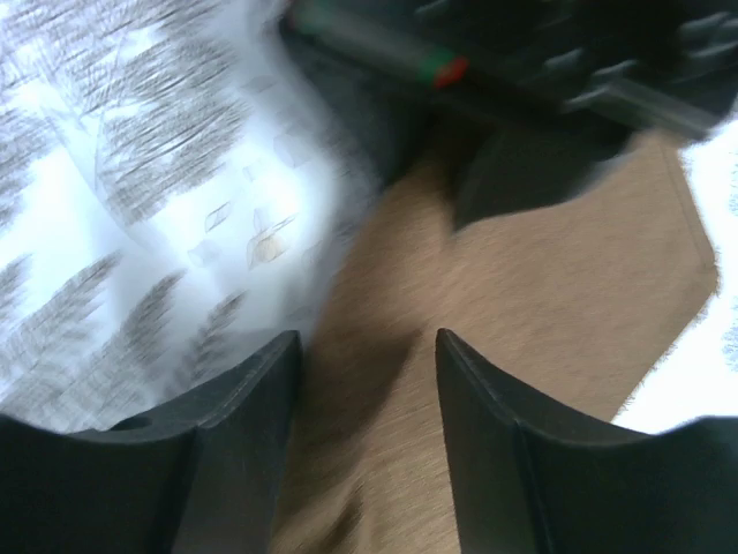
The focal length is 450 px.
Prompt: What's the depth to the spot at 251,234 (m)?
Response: 0.14 metres from the camera.

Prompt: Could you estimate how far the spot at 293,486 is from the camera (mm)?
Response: The spot at 293,486 sits about 155 millimetres away.

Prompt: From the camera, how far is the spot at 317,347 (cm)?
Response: Roughly 16 centimetres.

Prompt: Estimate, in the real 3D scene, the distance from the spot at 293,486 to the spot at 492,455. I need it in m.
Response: Just about 0.10 metres.

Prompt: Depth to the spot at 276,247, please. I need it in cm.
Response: Estimated at 15 centimetres.

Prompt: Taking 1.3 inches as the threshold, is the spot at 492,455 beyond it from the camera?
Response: yes

